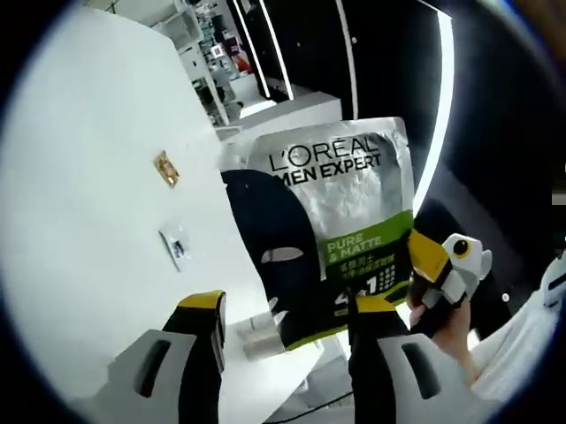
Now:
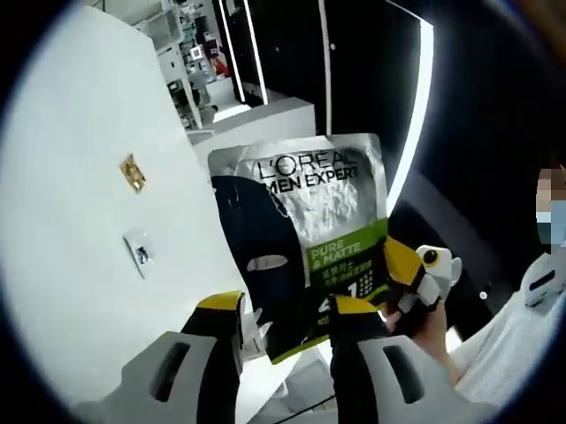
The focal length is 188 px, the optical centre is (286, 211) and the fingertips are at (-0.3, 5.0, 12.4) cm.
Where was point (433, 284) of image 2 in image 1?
[459, 281]
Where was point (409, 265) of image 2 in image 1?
[434, 260]
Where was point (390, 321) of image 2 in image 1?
[414, 315]
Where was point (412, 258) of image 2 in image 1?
[438, 253]
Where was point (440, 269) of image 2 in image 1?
[470, 262]
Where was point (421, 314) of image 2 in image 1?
[446, 310]
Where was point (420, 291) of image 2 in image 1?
[445, 288]
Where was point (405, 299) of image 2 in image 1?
[429, 295]
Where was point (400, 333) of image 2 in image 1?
[419, 331]
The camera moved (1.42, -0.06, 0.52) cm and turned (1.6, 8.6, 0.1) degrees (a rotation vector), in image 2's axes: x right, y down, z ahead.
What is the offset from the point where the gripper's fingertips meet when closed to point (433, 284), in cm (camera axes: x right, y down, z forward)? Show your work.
In image 1: (459, 281)
Lens distortion: too large to triangulate
Estimated depth ≈ 13.5 cm
Right of the camera ≈ 14.9 cm
Down from the camera ≈ 7.4 cm
From the fingertips = (right, down, depth) - fingertips = (14.9, 7.4, 13.5) - (-0.3, 5.0, 12.4) = (15.2, 2.4, 1.1) cm
Between the fingers? no
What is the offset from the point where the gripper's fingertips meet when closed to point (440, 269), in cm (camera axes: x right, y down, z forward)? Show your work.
In image 1: (470, 262)
Lens distortion: too large to triangulate
Estimated depth ≈ 16.7 cm
Right of the camera ≈ 19.3 cm
Down from the camera ≈ 7.3 cm
From the fingertips = (right, down, depth) - fingertips = (19.3, 7.3, 16.7) - (-0.3, 5.0, 12.4) = (19.6, 2.3, 4.3) cm
Between the fingers? no
